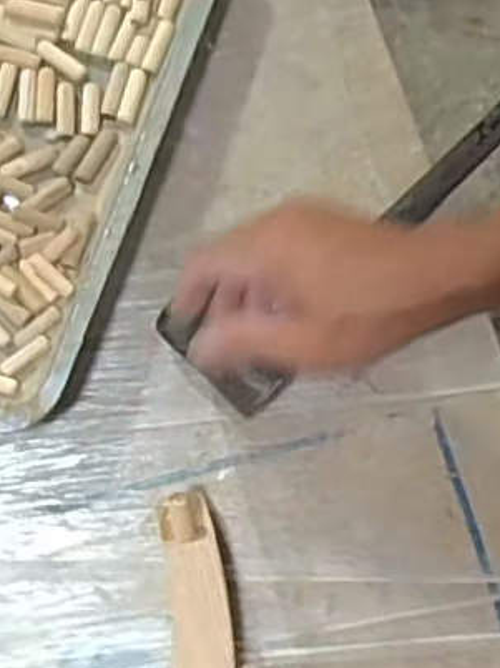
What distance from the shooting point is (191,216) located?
2.026 feet

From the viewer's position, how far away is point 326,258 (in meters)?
0.46

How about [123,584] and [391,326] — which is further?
[123,584]

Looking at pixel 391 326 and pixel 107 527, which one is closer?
pixel 391 326

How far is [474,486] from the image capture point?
59.7cm

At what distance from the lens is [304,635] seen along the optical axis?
0.56 meters

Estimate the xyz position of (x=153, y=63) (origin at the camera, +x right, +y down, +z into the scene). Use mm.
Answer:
(-67, -184, 641)

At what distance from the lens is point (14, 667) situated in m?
0.55

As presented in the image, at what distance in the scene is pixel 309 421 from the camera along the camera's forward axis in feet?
1.97

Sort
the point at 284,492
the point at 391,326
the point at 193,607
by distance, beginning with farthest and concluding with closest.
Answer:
the point at 284,492, the point at 193,607, the point at 391,326

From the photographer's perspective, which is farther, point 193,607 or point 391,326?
point 193,607

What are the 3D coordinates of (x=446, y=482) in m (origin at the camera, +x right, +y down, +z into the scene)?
(0.122, 0.094, 0.596)

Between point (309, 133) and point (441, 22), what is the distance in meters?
1.00

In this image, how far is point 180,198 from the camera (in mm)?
622

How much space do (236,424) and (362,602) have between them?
0.434 ft

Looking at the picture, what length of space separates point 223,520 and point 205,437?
0.174 feet

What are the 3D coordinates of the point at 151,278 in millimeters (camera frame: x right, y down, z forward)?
(-65, -36, 610)

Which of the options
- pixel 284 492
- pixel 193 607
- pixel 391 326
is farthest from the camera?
pixel 284 492

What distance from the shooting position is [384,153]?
64.9 cm

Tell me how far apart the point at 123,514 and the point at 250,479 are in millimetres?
82

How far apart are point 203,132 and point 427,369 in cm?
21.8

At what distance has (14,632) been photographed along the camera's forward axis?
0.55 metres

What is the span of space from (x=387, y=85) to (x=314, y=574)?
1.101 feet
